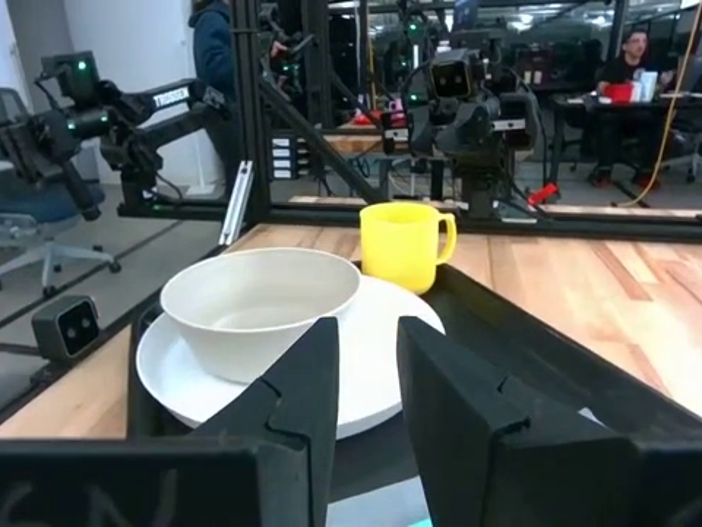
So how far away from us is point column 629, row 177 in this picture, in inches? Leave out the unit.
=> 160.5
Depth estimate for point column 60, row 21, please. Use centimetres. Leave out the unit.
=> 388.0
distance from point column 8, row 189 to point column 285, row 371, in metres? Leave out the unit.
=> 3.327
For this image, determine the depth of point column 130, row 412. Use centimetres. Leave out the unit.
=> 32.7
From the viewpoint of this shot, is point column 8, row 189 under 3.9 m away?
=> yes
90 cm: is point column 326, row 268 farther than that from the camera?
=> no
